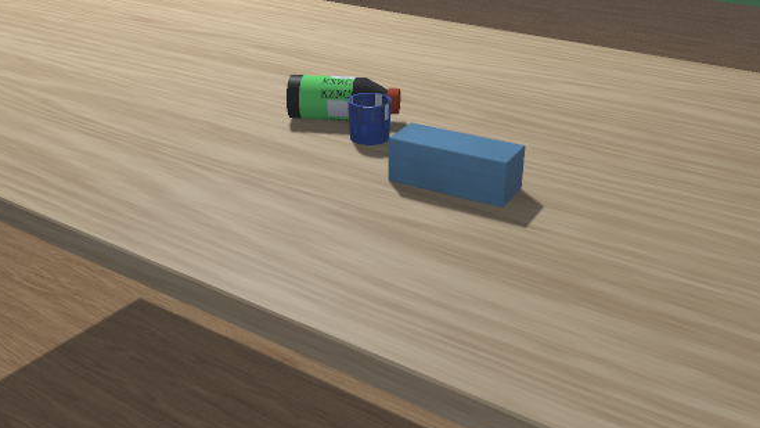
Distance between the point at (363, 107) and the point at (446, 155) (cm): 14.6 centimetres
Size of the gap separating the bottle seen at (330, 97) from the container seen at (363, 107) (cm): 0.6 centimetres
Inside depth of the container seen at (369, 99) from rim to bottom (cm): 4.1 centimetres
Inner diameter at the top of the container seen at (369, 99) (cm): 4.2 centimetres
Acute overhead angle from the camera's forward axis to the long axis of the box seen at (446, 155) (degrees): 61 degrees
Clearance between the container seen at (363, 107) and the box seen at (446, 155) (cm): 6.0 centimetres
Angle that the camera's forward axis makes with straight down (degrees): 62 degrees
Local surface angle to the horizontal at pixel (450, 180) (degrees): 90 degrees
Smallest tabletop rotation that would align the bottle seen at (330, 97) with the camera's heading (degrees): 82 degrees
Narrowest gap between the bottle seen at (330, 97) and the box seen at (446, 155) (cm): 10.7 centimetres
